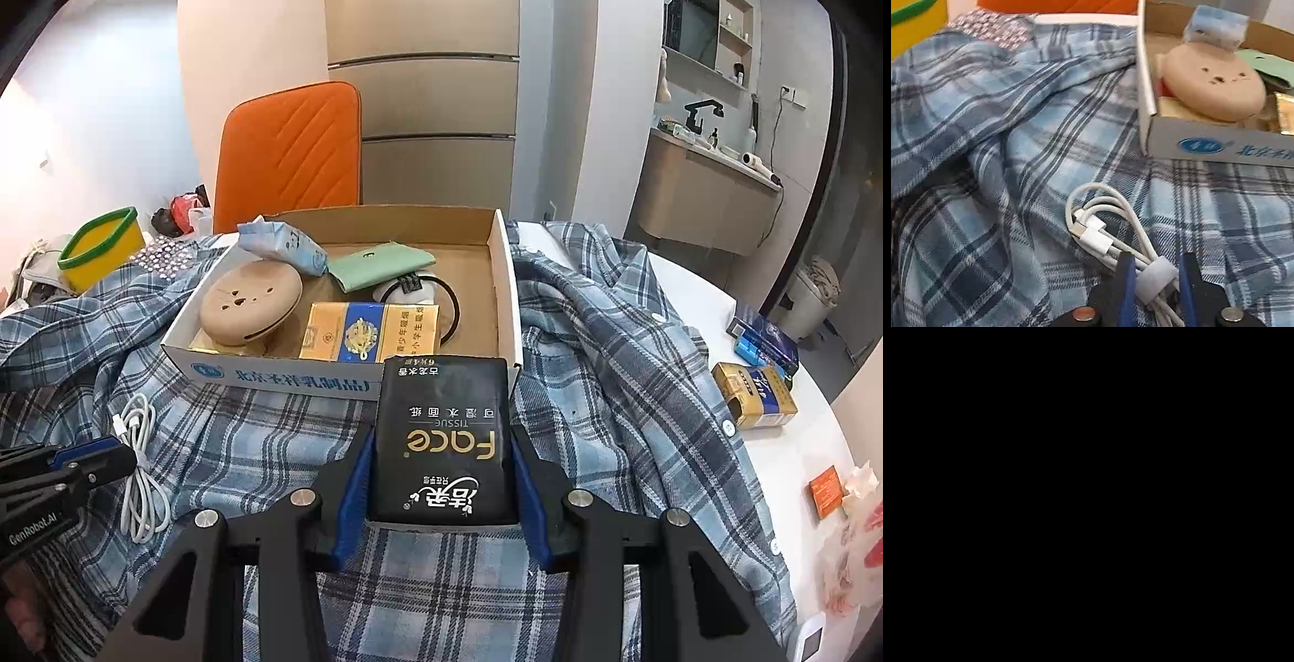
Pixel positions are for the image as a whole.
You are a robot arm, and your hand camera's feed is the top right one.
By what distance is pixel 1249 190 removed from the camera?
0.17 m

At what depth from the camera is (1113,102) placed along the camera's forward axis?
0.22 metres

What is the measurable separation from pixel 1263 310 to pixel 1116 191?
0.11 metres

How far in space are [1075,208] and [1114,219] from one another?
0.074ft

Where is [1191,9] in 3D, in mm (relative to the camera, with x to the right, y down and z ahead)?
(97, -169, 258)

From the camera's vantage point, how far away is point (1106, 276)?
13.7cm

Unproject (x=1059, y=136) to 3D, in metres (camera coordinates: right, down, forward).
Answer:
(-0.024, -0.019, 0.199)

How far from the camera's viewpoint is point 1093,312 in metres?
0.07

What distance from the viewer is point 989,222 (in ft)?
0.50

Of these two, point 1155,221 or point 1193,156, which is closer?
point 1155,221

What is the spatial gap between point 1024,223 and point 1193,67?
0.15 metres

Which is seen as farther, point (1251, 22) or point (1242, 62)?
point (1251, 22)

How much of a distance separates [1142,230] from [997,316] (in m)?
0.09

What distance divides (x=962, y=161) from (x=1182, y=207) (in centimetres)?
13.6

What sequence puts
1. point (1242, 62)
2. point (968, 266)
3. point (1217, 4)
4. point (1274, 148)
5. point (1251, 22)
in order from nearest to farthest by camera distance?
point (968, 266) < point (1274, 148) < point (1242, 62) < point (1251, 22) < point (1217, 4)

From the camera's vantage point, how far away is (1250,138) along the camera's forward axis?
6.16 inches

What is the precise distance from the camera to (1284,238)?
0.14 m

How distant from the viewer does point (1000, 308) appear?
0.405ft

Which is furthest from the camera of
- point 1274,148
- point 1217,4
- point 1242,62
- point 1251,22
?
point 1217,4

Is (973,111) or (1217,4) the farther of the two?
(1217,4)

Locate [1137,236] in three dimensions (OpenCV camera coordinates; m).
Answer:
(0.022, 0.038, 0.140)

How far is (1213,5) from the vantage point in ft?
2.77

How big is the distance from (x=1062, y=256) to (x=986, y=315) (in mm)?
53
